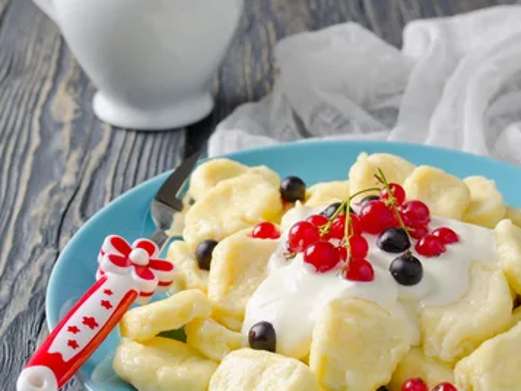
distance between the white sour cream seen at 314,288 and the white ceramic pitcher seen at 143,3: 28 cm.
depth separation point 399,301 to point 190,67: 26 cm.
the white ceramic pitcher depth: 91 cm.
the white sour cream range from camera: 68 cm.
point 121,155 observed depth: 91 cm.
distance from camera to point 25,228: 83 cm.
